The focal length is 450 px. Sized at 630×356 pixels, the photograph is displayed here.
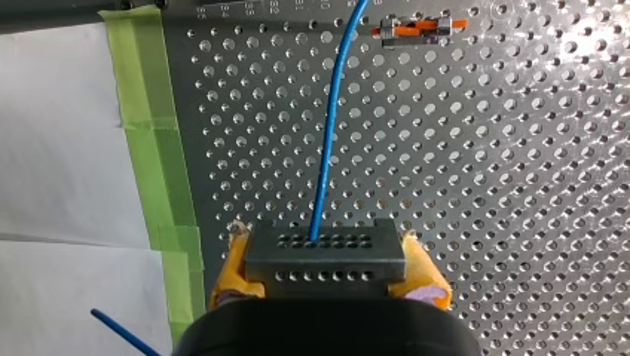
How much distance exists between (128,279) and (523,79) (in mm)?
405

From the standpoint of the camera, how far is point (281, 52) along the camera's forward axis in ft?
1.180

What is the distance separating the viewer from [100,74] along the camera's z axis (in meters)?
0.387

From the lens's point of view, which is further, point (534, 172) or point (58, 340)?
point (58, 340)

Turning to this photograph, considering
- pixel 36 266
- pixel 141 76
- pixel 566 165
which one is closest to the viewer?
pixel 566 165

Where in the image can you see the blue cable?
(330,125)

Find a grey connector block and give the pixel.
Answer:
(323,246)

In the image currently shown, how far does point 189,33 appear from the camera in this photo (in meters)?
0.366

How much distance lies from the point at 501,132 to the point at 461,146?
32 mm

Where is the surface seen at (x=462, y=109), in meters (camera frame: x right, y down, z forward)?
(0.115, -0.064, 0.354)

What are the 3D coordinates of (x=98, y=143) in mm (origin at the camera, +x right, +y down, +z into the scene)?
(-198, -43, 408)

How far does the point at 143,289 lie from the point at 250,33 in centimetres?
27.6

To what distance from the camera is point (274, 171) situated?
1.289 feet

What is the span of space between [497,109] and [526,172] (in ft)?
0.193

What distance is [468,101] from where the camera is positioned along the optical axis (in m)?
0.352

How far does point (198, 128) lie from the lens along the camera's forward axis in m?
0.390

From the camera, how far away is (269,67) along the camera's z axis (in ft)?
1.197

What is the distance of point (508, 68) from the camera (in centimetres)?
34.1

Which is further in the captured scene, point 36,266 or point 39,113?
point 36,266
